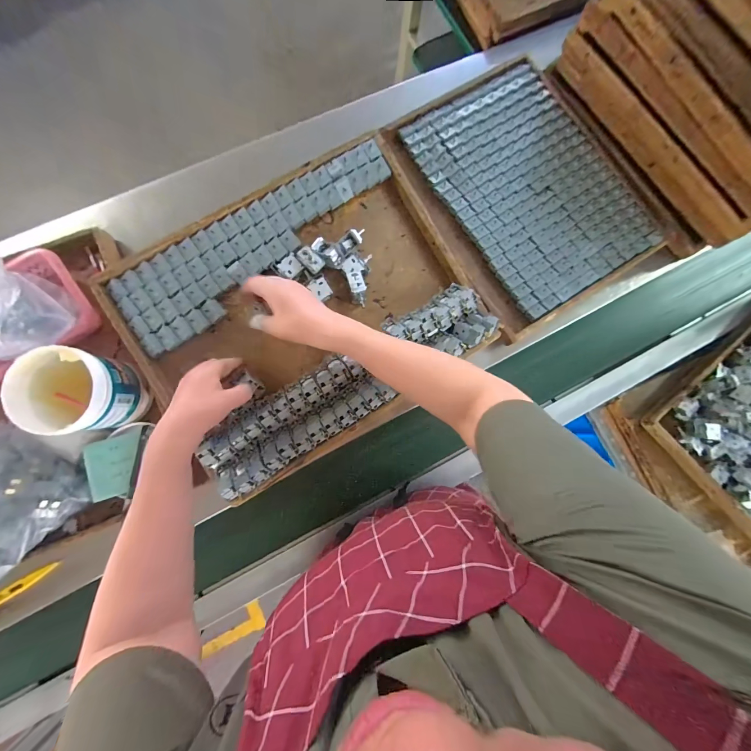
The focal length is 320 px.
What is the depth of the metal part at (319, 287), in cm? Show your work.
Edge pixels: (312, 279), (326, 301)
Actual span ≈ 4.2 cm
Span in pixels = √((326 - 312)² + (301 - 279)²) = 26 px
Depth = focal length · actual span / span in pixels = 320 · 4.2 / 26 = 51.7 cm
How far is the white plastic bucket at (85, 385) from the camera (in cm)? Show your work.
Edge pixels: (0, 399), (151, 399)
Actual span ≈ 23.2 cm
Span in pixels = 151 - 0 = 151 px
Depth = focal length · actual span / span in pixels = 320 · 23.2 / 151 = 49.2 cm
